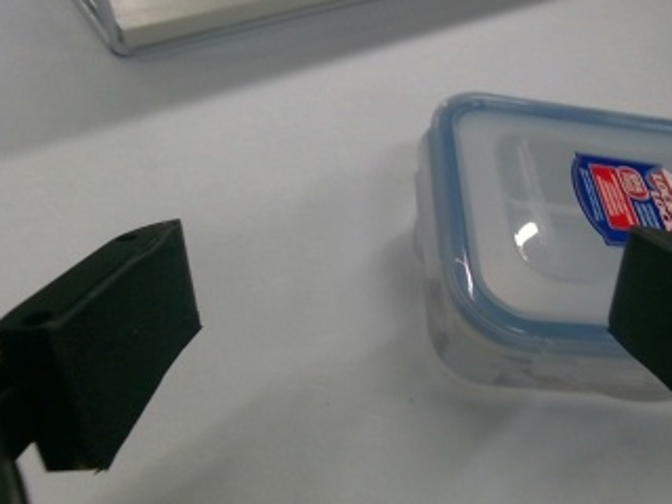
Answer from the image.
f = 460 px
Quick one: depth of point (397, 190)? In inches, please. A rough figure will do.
7 in
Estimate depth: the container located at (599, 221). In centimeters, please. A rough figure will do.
12 cm
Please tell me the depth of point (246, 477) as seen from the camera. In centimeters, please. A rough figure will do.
12 cm
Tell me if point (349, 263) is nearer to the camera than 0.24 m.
yes
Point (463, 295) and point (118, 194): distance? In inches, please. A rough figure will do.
5 in
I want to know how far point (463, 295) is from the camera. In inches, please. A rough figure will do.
4 in
